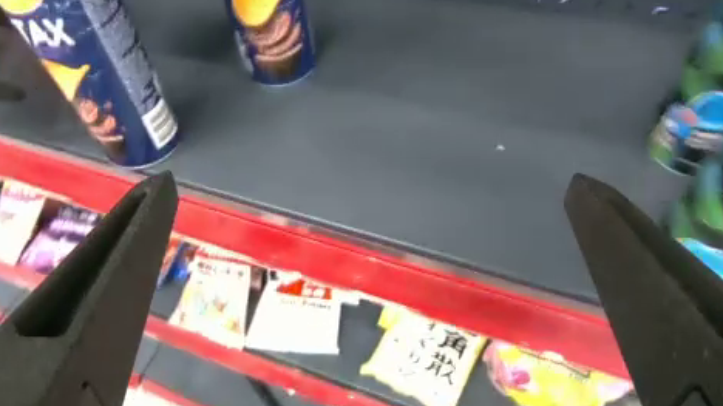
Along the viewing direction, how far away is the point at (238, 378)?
110.9 centimetres.
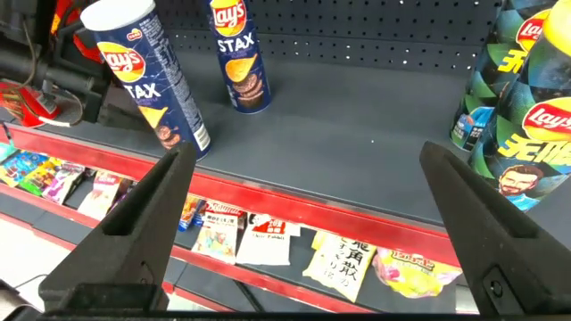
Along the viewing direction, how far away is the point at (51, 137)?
51.8 centimetres.
